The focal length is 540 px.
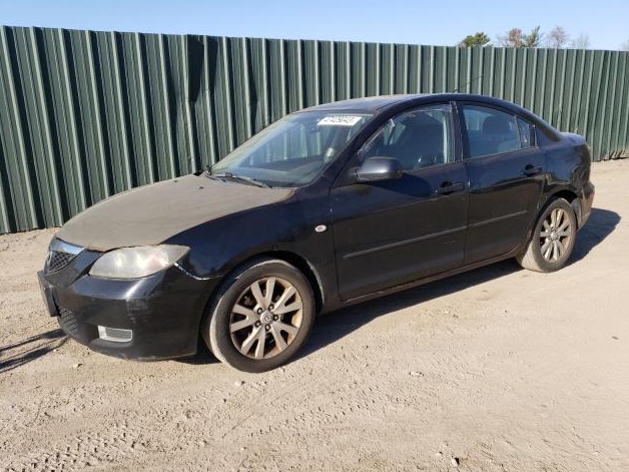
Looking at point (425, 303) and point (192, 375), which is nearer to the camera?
point (192, 375)

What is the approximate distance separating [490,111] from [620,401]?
2597mm

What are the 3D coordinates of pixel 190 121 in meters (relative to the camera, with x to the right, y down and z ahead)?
(-1.78, -1.64, 7.73)

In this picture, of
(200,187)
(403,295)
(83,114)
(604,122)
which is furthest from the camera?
(604,122)

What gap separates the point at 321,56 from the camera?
339 inches

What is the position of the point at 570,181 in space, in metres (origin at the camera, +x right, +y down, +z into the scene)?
(2.40, -0.51, 5.03)

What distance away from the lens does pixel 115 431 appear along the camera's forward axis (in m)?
2.81

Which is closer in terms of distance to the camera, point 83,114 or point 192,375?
point 192,375

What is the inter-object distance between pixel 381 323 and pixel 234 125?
4948 mm

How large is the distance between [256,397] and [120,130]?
211 inches

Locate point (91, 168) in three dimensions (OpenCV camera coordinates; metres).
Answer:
(-2.99, -0.90, 7.22)

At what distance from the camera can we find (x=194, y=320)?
10.2 feet

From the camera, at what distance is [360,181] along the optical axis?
3.67 m

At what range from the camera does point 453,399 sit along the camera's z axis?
9.84ft

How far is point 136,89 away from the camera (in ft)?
24.1

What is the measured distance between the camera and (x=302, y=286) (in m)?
3.43

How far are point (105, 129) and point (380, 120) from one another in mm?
4707

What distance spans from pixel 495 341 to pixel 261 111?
224 inches

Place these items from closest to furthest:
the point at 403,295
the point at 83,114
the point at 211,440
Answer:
the point at 211,440
the point at 403,295
the point at 83,114

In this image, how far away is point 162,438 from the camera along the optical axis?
2.74 metres

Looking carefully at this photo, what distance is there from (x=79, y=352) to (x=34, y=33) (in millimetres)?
4802

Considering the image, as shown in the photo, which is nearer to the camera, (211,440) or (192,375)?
(211,440)

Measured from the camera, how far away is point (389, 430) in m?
2.74
